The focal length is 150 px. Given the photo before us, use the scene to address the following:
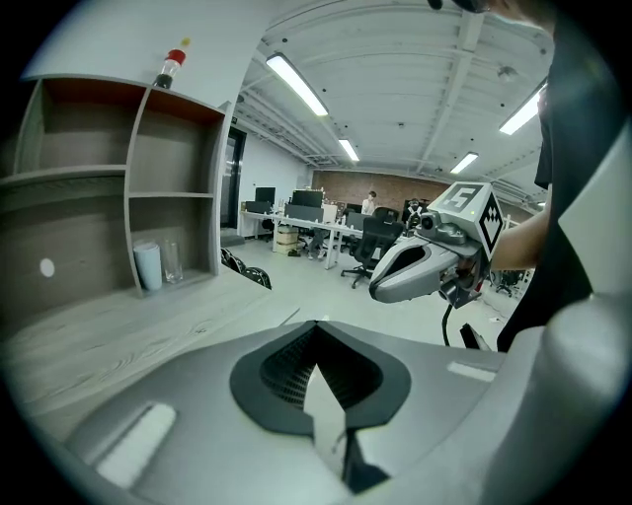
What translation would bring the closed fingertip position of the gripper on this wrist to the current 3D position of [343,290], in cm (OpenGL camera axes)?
(36.4, -52.0, -183.1)

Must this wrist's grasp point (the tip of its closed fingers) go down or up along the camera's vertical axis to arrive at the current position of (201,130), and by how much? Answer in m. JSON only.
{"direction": "up", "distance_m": 0.477}

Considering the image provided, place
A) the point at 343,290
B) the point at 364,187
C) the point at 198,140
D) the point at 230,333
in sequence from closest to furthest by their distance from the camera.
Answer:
the point at 230,333, the point at 198,140, the point at 343,290, the point at 364,187

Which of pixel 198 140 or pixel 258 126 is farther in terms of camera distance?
pixel 258 126

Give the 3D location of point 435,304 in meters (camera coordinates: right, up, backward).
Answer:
(1.742, -0.816, -1.729)

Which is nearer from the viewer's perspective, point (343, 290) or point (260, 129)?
point (343, 290)

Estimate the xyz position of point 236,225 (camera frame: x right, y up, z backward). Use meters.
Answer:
(-1.989, 0.574, -3.465)

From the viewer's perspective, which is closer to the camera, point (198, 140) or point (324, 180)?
point (198, 140)

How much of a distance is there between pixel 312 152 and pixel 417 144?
9.580 feet

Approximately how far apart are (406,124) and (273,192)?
3.008 metres

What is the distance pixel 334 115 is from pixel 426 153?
2231 millimetres

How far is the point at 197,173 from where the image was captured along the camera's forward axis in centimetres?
41.7

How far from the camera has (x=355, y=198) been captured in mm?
4605

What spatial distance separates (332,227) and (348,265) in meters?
0.951

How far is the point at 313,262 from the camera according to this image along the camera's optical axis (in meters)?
2.799

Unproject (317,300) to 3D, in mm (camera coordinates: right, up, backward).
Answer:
(22, -606, -1661)

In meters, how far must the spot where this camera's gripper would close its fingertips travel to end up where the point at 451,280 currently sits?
0.178

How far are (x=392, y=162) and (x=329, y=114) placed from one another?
2.488 meters

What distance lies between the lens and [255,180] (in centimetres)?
352.3

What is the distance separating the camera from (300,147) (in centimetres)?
387.8

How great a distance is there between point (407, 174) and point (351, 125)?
2394 mm

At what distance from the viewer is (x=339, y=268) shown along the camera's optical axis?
266.2 centimetres

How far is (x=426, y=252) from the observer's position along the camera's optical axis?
156 mm

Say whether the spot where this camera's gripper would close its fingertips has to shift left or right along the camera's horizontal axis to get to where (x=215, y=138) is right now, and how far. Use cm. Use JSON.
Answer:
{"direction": "left", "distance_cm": 33.5}

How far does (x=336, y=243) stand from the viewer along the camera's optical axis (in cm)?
314.6

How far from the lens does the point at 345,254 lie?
352.3 centimetres

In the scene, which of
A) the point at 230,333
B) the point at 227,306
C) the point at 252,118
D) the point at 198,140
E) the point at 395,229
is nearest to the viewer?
the point at 230,333
